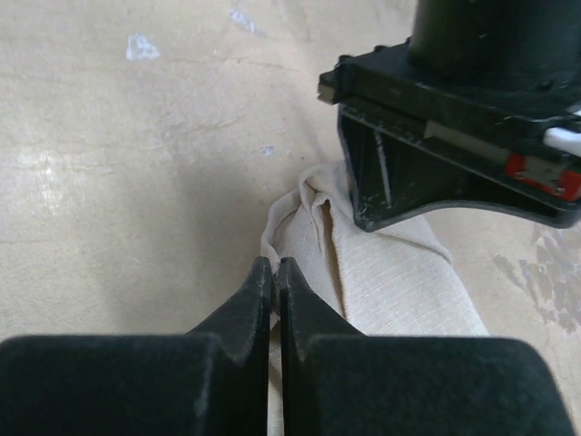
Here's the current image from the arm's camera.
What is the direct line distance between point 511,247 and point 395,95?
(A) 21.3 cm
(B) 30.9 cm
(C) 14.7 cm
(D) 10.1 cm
(A) 21.3 cm
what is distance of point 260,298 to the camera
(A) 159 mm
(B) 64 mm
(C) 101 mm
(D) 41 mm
(C) 101 mm
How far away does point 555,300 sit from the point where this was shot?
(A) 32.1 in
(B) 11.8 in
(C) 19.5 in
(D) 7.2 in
(B) 11.8 in
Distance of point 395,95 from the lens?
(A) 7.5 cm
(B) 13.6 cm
(B) 13.6 cm
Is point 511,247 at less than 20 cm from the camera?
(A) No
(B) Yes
(A) No
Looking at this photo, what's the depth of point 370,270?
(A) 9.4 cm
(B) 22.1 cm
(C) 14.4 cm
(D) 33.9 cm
(B) 22.1 cm
